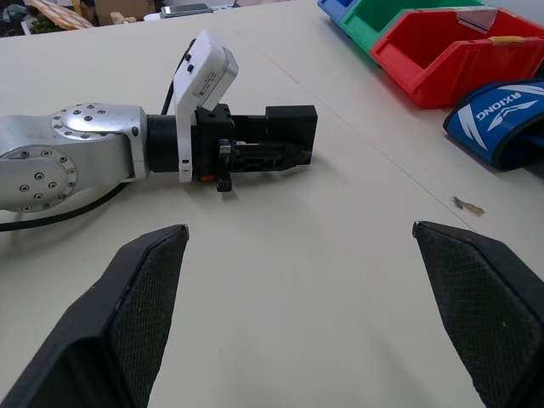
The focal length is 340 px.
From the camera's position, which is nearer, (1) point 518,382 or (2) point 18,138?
(1) point 518,382

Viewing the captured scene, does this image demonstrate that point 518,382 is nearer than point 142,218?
Yes

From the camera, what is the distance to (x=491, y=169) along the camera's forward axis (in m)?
0.34

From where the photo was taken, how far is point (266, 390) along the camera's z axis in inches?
7.19

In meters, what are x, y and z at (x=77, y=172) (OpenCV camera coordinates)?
(-0.135, -0.022, 0.237)

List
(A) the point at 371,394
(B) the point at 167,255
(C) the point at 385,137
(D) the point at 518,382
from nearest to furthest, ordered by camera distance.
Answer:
(D) the point at 518,382, (B) the point at 167,255, (A) the point at 371,394, (C) the point at 385,137

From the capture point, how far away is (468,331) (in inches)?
2.98

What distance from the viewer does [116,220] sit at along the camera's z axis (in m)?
0.26

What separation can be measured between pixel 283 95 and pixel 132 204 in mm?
246

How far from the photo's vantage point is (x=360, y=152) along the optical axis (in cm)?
34.8

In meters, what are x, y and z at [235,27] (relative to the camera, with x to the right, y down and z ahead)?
(-0.057, -0.316, 0.598)

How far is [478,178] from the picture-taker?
1.069 feet

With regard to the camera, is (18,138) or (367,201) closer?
(18,138)

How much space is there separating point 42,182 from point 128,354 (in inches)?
8.26

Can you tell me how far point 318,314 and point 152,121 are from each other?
0.620 feet

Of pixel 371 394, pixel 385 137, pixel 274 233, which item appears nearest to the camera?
pixel 371 394

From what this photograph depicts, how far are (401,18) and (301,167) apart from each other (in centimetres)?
28.4

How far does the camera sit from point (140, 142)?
0.25 m

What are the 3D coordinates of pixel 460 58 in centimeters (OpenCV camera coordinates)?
(21.2, -16.0, 36.5)

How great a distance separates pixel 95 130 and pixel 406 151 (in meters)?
0.29

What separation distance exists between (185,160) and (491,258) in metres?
0.23

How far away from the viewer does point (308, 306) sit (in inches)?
8.58

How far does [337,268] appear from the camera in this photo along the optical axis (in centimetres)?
24.1
